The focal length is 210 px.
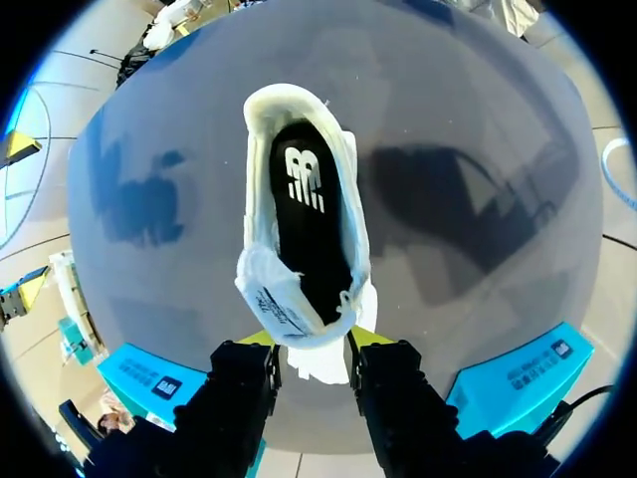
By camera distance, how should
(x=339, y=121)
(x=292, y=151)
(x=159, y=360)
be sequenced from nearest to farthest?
(x=292, y=151) < (x=339, y=121) < (x=159, y=360)

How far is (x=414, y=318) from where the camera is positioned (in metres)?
0.232

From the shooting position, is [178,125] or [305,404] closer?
[178,125]

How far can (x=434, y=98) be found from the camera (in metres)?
0.175

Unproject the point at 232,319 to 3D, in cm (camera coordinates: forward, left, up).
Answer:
(26.5, 11.8, -10.6)

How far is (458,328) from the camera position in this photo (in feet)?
0.748

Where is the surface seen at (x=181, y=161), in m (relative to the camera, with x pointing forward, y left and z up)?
(0.228, 0.184, 0.111)

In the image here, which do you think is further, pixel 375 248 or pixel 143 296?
pixel 143 296

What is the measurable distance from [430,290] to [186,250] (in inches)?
12.68

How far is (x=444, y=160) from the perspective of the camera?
0.627ft

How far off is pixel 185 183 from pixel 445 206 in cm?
32.2

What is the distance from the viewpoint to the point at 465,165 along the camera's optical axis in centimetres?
18.8

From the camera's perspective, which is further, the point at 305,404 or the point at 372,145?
the point at 305,404

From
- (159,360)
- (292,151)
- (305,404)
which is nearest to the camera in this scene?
(292,151)

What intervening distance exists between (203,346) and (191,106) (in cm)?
37.5

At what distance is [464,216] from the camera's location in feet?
0.656

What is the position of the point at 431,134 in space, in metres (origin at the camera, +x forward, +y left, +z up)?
(0.187, -0.128, 0.121)

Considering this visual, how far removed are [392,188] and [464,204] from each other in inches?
3.63

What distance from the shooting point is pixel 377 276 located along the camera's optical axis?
227mm

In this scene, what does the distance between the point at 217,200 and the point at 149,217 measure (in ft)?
0.469

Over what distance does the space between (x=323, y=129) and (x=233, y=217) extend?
0.161 meters

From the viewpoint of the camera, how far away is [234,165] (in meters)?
0.221

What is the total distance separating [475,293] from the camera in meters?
0.215
